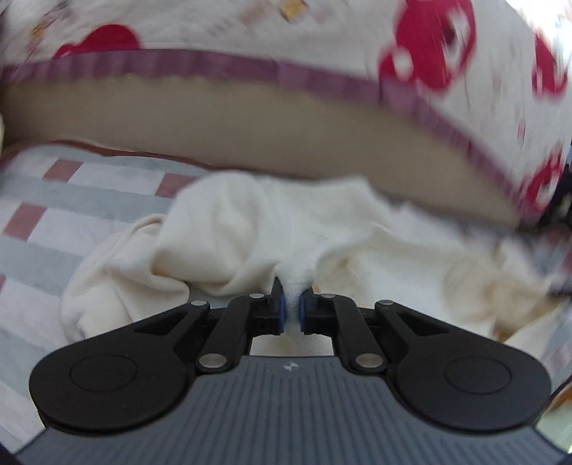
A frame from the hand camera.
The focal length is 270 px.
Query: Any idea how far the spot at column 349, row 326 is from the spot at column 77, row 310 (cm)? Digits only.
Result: 27.6
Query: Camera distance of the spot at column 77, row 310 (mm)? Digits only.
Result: 205
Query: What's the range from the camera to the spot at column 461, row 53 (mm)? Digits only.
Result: 320
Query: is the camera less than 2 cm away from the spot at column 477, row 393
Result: No
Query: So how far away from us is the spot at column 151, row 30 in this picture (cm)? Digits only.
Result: 28.0
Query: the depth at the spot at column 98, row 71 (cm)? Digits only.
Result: 30.0
